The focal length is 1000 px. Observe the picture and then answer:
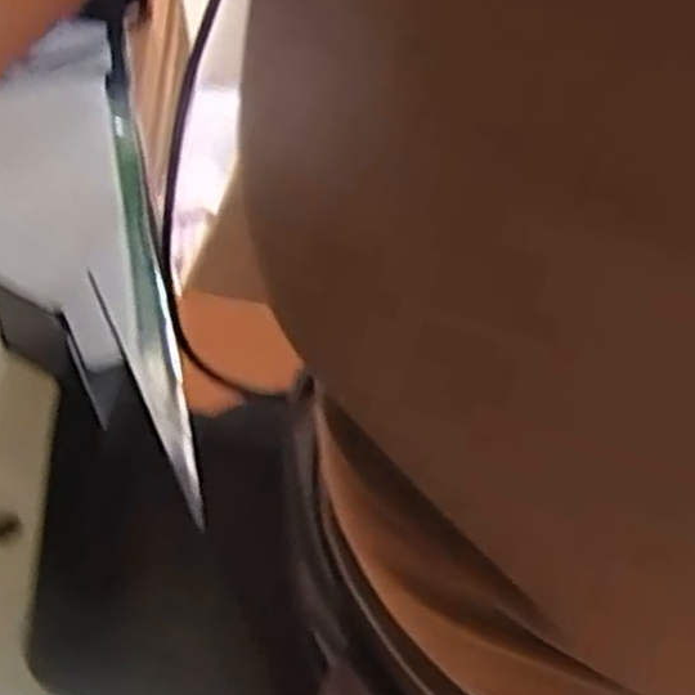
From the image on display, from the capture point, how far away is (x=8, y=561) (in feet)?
1.084

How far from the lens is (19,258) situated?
41.5cm

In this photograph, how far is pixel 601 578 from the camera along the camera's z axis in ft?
0.797

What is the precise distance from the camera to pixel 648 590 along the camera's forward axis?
237 mm
